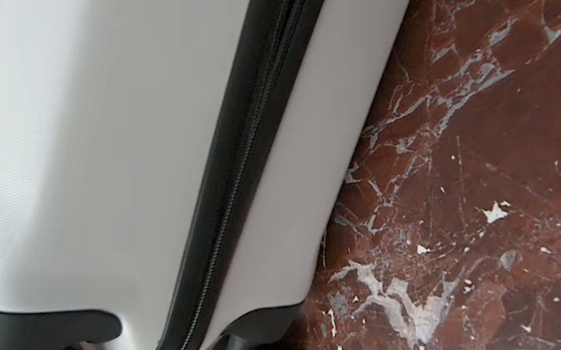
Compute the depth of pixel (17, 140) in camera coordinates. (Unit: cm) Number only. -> 18.8
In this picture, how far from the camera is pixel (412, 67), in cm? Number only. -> 30.4
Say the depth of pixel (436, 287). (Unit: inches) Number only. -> 11.3
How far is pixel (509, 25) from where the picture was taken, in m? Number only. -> 0.258
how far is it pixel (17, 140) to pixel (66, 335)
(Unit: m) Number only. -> 0.090
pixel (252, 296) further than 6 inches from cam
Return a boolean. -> true
